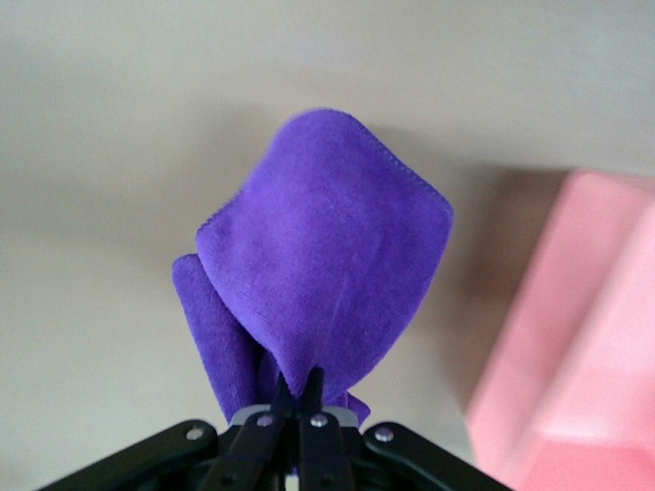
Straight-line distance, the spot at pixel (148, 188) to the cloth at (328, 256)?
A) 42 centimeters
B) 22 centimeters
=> B
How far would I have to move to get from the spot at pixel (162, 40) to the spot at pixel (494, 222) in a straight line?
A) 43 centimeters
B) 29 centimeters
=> B
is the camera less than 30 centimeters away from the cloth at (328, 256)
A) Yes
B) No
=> A
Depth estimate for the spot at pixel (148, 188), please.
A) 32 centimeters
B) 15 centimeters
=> A
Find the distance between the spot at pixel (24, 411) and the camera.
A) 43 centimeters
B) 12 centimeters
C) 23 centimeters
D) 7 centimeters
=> A
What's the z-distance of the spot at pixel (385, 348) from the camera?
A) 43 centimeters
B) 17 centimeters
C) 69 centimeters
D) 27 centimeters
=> B
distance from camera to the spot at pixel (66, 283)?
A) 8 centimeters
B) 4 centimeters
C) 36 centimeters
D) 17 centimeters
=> C
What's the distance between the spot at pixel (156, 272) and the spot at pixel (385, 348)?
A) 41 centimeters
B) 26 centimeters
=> B
